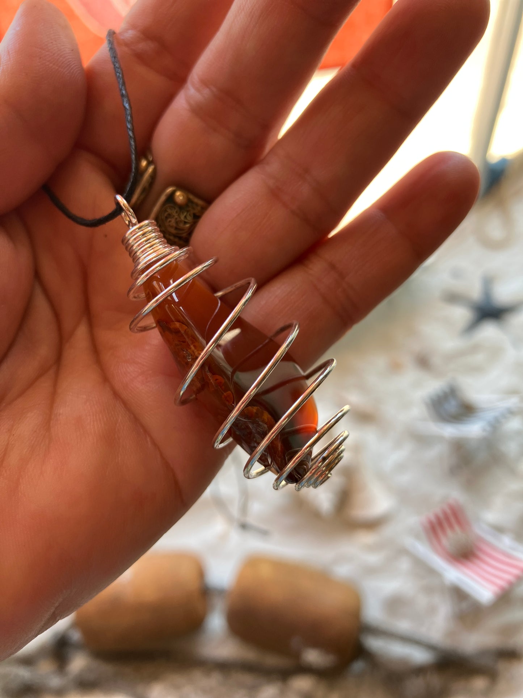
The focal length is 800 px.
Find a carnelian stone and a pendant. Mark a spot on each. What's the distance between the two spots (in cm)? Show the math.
Carnelian stone: at (233, 369), depth ≈ 14.4 cm
Pendant: at (231, 363), depth ≈ 14.4 cm
Gap in the image plane ≈ 0.1 cm
Depth gap = 14.4 - 14.4 = 0.0 cm
Total distance = sqrt(gap in the image plane^2 + depth gap^2) = sqrt(0.1^2 + 0.0^2) = 0.1 cm
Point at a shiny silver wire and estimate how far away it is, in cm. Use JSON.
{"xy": [157, 259], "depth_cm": 14.5}
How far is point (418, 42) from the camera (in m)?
0.156
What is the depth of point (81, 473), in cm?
15.3
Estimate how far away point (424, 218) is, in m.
0.170
